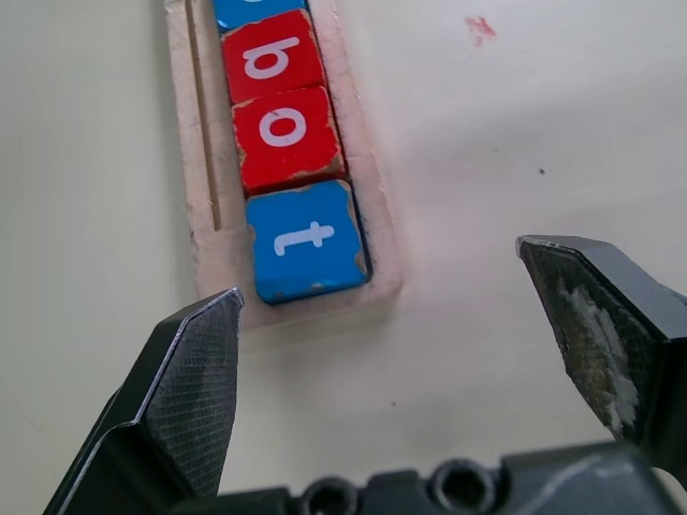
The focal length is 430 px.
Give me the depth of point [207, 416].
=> 0.077 m
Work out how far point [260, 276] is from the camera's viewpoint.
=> 0.118 m
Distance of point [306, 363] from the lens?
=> 0.117 m
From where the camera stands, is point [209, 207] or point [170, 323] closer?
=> point [170, 323]
